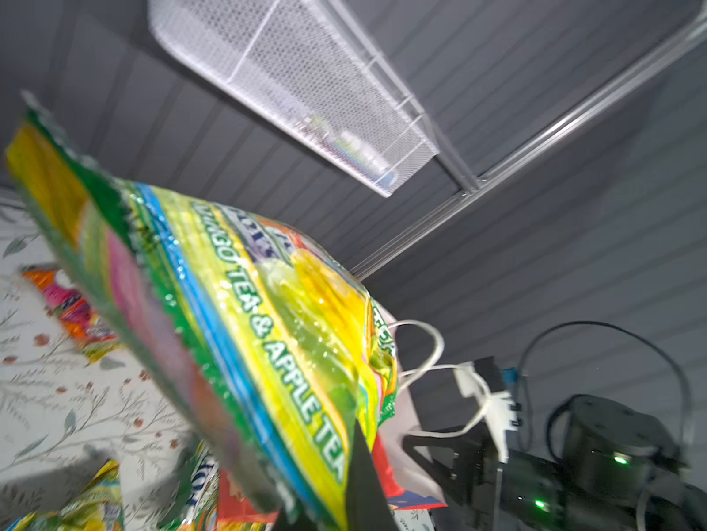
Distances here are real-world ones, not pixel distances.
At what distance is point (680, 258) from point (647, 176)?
6.45 inches

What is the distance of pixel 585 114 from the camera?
716 millimetres

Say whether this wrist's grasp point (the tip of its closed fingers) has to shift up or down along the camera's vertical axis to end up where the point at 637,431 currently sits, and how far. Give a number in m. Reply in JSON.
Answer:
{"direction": "down", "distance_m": 0.075}

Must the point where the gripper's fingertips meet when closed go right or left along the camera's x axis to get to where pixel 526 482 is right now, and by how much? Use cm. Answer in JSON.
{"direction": "right", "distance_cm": 17.0}

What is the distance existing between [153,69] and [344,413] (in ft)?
1.528

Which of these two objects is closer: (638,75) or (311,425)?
(311,425)

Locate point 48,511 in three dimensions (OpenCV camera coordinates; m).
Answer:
(-0.322, 0.242, 0.288)

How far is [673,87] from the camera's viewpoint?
2.129 feet

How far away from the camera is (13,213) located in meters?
0.379

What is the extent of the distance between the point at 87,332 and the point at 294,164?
406 millimetres

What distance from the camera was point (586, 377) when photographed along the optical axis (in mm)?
664

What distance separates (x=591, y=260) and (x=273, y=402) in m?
0.816

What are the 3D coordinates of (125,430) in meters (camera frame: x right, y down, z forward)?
(-0.300, 0.201, 0.366)

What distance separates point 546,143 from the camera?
75.3 centimetres

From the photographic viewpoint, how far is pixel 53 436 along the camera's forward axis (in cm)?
31.5

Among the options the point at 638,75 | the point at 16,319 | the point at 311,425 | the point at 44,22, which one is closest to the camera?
the point at 311,425

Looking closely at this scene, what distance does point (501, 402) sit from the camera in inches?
12.91

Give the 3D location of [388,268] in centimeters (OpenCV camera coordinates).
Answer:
(10.9, 1.0, 98.1)

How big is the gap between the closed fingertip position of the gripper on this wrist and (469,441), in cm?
29.1

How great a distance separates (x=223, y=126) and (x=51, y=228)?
45.2 cm

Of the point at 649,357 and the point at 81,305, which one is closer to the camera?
the point at 81,305

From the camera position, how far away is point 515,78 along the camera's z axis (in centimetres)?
58.4

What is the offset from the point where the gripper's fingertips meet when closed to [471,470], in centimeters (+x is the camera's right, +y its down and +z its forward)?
(12.8, 14.9, 22.5)

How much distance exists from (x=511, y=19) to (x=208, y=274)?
2.011 feet

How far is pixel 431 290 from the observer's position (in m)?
0.885

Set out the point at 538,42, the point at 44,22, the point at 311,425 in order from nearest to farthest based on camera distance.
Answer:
1. the point at 311,425
2. the point at 44,22
3. the point at 538,42

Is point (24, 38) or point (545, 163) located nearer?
point (24, 38)
